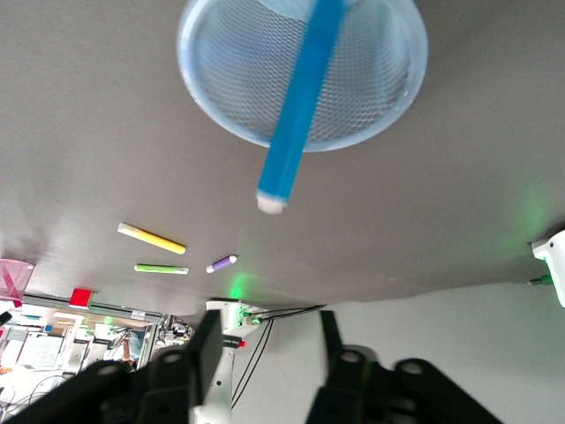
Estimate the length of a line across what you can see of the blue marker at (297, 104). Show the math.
Real size ≈ 1.3 cm
Endpoints: (285, 100), (315, 110)
Size in pixels = √((315 − 285)² + (110 − 100)²) = 32 px
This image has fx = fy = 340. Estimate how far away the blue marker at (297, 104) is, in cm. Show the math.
Distance from the camera = focal length × real size ÷ size in pixels = 340 × 1.3 ÷ 32 = 13.8 cm
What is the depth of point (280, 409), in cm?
111.6
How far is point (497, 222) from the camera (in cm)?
44.7
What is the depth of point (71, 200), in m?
0.496
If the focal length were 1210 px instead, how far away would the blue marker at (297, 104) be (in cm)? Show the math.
Distance from the camera = focal length × real size ÷ size in pixels = 1210 × 1.3 ÷ 32 = 49.2 cm
